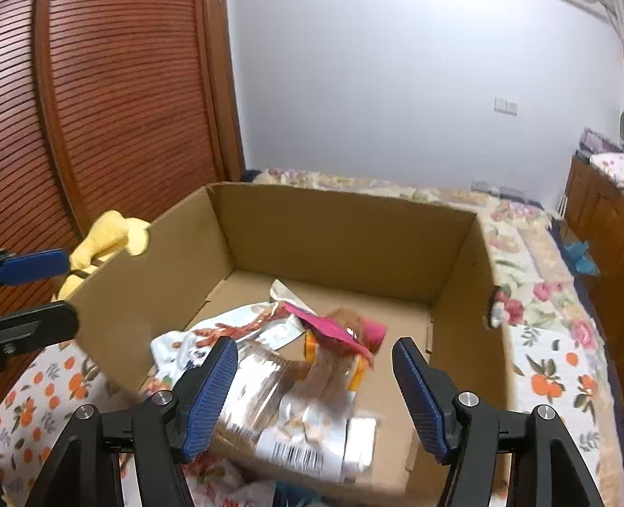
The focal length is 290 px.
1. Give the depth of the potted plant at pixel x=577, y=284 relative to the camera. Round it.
not in the image
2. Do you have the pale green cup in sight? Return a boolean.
false
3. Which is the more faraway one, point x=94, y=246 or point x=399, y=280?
point x=94, y=246
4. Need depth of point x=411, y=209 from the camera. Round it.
26 cm
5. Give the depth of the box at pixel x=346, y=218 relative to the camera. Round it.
29 cm
